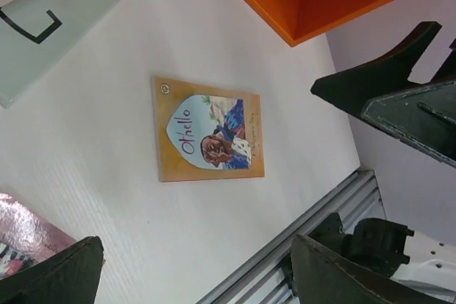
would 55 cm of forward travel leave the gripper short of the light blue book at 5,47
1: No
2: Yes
1

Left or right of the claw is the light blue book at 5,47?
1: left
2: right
1

